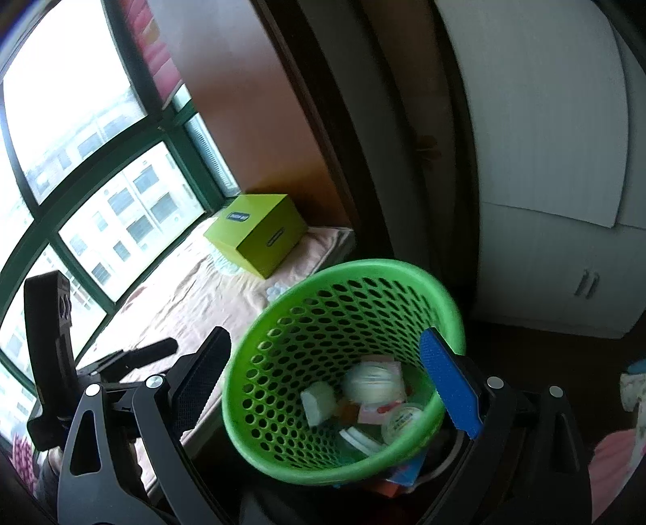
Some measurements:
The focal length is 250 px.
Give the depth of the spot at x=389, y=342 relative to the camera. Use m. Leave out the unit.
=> 0.383
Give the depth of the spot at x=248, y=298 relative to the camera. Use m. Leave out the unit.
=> 0.425
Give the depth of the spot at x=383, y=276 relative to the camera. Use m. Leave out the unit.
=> 0.302
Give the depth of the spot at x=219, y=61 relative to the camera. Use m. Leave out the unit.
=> 0.312
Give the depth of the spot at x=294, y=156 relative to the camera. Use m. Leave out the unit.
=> 0.406
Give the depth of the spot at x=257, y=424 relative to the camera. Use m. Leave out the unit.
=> 0.236
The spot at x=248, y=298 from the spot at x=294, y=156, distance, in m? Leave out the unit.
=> 0.263
